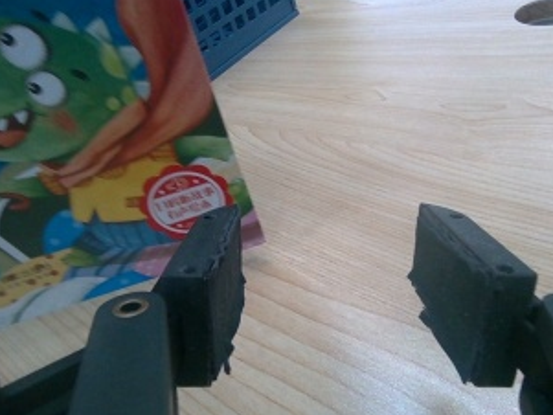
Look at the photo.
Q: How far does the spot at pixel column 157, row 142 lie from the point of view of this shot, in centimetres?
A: 15.7
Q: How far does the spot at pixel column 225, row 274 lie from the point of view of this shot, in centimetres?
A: 8.2
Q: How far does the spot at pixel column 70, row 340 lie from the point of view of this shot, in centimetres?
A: 19.5
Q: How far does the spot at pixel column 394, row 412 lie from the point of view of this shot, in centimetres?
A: 12.7
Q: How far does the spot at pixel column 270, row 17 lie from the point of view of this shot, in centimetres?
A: 41.7
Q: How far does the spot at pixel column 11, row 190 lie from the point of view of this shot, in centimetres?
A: 15.3
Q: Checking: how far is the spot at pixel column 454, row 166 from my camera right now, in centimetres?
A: 19.9
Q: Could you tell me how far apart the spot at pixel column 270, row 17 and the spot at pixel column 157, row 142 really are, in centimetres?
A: 31.5
